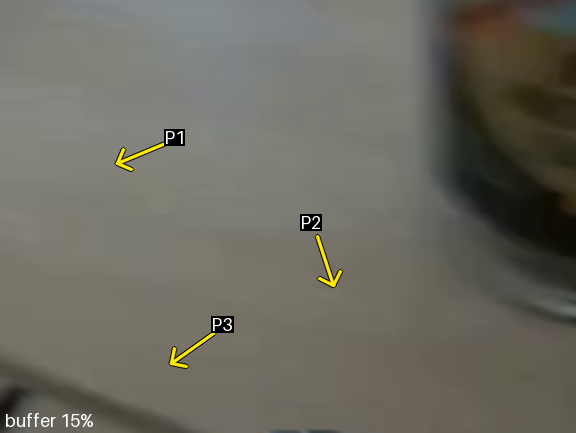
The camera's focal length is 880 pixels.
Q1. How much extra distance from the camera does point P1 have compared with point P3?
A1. 0.074m.

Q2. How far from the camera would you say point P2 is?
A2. 0.329m.

